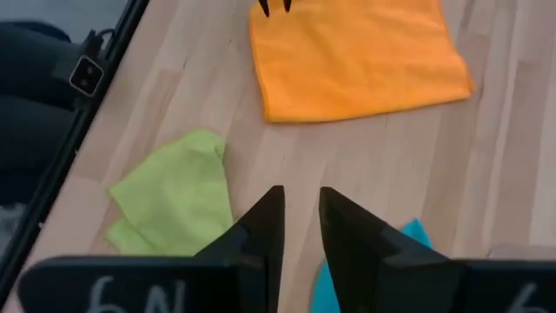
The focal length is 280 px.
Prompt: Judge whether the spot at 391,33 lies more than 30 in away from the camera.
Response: No

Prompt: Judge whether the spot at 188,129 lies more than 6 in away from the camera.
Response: Yes

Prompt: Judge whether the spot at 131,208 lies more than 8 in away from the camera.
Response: Yes

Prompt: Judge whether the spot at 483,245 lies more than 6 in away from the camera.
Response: Yes

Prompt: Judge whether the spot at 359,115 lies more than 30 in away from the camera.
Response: No

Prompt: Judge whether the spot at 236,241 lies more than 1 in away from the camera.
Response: Yes

